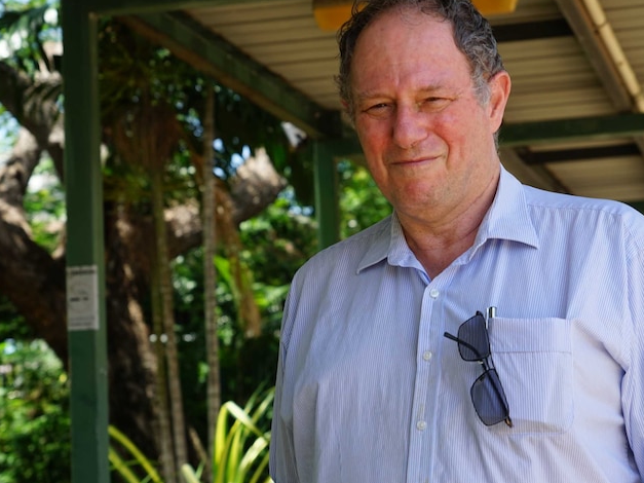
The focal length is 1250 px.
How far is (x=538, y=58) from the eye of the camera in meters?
6.61

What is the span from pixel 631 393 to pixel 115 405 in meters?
7.60

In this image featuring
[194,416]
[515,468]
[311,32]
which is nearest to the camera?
[515,468]

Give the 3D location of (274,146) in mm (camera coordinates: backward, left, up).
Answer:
(-8811, 333, 669)

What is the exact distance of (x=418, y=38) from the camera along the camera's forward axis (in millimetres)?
1811

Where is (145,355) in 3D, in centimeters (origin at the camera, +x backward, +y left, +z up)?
(-911, 128, -82)

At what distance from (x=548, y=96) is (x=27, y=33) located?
3.29 metres

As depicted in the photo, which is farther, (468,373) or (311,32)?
(311,32)

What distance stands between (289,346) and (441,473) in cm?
43

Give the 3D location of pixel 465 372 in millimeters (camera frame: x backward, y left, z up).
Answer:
(-1686, -194, -177)

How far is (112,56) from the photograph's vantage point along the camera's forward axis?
7462 millimetres

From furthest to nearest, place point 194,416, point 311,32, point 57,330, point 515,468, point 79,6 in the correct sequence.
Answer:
point 194,416 > point 57,330 > point 311,32 > point 79,6 > point 515,468

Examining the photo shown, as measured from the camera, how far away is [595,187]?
34.9ft

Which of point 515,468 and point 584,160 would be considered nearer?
point 515,468

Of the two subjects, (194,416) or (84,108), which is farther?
(194,416)

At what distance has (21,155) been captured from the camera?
400 inches

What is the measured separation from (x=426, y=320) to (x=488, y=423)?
0.19 metres

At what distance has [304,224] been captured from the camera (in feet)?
45.7

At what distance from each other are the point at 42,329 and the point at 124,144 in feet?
6.09

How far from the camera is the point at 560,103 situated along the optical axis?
7695 millimetres

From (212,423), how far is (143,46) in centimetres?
229

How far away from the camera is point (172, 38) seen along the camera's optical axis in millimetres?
5367

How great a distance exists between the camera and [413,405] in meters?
1.71
